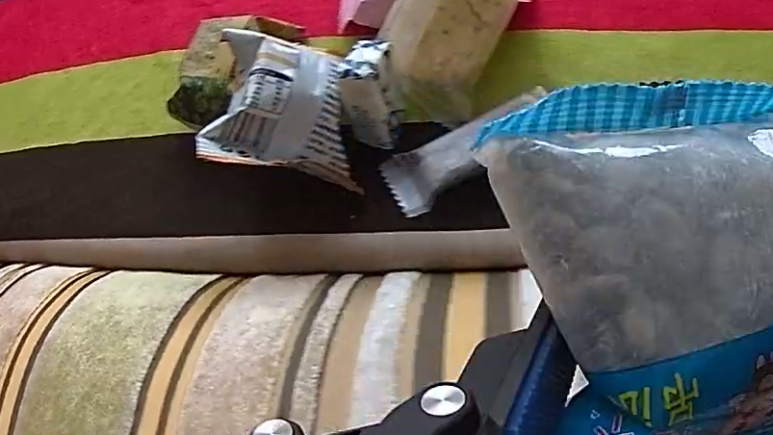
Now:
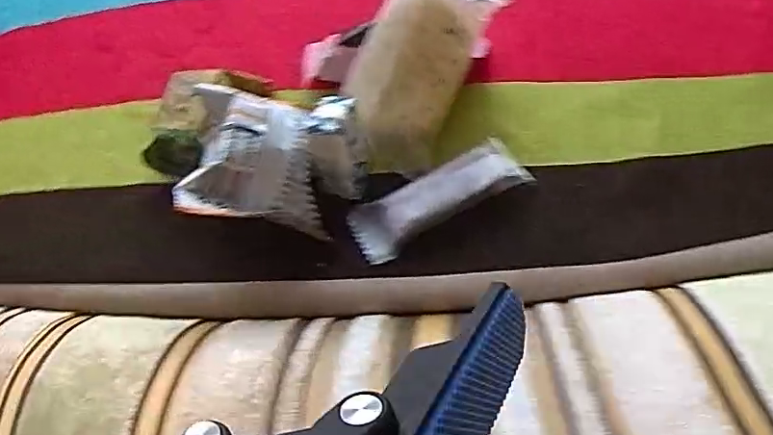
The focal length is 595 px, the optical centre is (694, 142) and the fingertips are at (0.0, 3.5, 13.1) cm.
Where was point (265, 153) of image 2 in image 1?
[294, 99]
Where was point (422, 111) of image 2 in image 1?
[462, 57]
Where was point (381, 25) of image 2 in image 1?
out of view
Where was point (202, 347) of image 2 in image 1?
[222, 305]
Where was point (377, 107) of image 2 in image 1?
[415, 52]
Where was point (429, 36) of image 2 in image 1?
out of view
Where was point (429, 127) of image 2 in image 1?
[470, 74]
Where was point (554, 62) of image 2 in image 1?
[606, 10]
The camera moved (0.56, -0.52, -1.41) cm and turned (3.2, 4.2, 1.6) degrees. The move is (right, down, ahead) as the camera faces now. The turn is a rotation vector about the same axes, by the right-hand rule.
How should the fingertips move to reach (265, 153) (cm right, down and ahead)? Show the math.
Same point in image 1: (294, 99)
Lens distortion: too large to triangulate
Depth by eye ≈ 16.2 cm
Right of the camera ≈ -14.4 cm
Down from the camera ≈ 0.4 cm
From the fingertips = (right, down, depth) - fingertips = (-14.4, 0.4, 16.2) - (0.0, 3.5, 13.1) = (-14.4, -3.1, 3.1) cm
Would the fingertips close on that exact spot? no
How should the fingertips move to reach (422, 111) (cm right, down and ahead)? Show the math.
Same point in image 1: (462, 57)
Lens distortion: too large to triangulate
Depth by eye ≈ 21.0 cm
Right of the camera ≈ -10.4 cm
Down from the camera ≈ -1.2 cm
From the fingertips = (right, down, depth) - fingertips = (-10.4, -1.2, 21.0) - (0.0, 3.5, 13.1) = (-10.4, -4.7, 7.9) cm
Would the fingertips close on that exact spot? no
